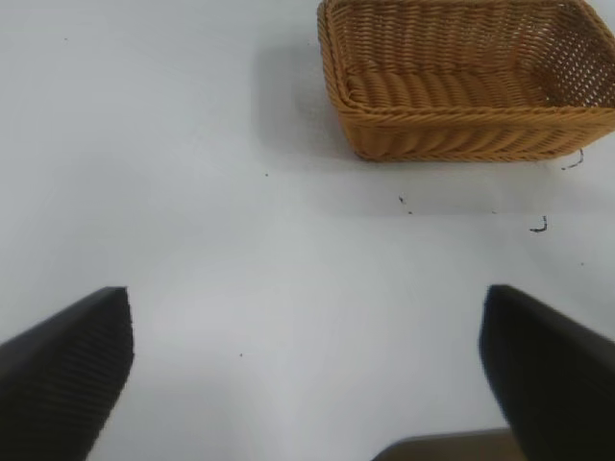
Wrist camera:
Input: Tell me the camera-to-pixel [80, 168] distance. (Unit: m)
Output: 0.471 m
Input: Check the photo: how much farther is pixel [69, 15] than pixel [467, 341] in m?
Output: 0.243 m
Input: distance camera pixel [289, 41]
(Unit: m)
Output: 0.606 m
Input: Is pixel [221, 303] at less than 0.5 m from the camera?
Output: Yes
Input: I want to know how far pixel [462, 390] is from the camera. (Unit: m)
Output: 0.348 m
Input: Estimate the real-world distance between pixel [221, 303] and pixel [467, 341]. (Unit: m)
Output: 0.189 m
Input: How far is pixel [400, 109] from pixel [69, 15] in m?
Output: 0.459 m
